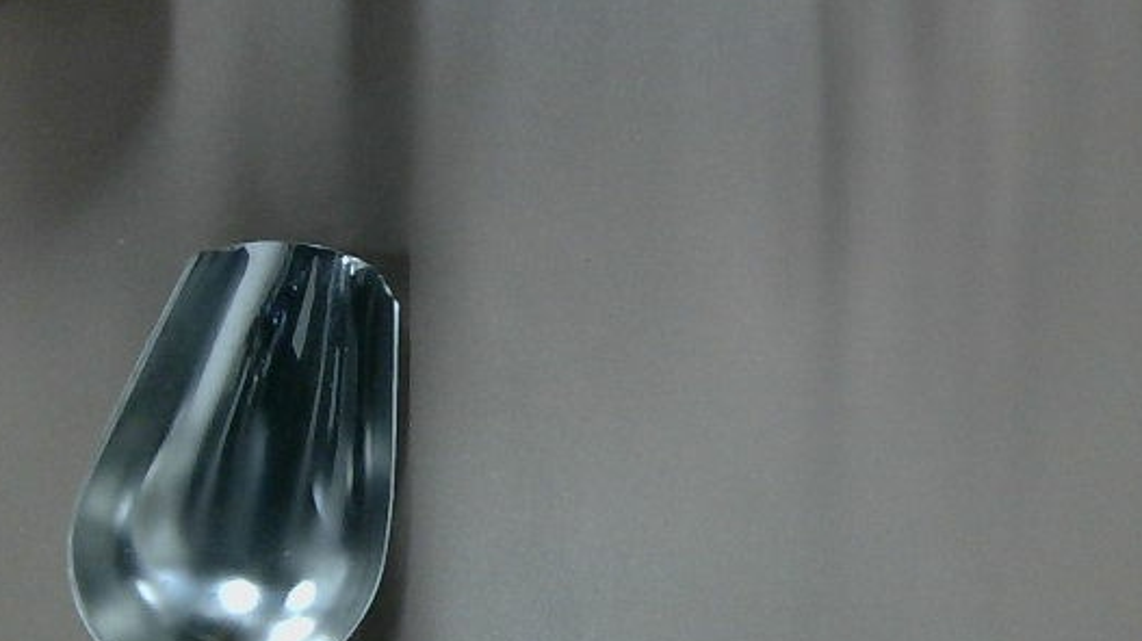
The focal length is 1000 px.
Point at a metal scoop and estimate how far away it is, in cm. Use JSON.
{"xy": [243, 473], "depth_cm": 32.7}
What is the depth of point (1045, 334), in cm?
36.3
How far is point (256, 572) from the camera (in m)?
0.33
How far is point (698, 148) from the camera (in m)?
0.35
